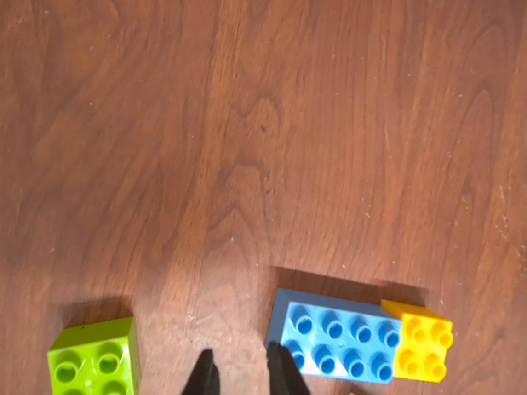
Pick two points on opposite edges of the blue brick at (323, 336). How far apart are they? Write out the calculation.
True span ≈ 6.3 cm
Opposite edges: (269, 327), (396, 349)
Apparent span = √((396 − 269)² + (349 − 327)²) = 129 px
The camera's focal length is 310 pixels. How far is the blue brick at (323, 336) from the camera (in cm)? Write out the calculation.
Distance = focal length × true span / apparent span = 310 × 6.3 / 129 = 15.1 cm
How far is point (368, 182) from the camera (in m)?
0.171
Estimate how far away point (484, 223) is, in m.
0.188
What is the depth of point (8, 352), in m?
0.138
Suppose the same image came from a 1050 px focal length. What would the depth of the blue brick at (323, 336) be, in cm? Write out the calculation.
Distance = focal length × true span / apparent span = 1050 × 6.3 / 129 = 51.3 cm
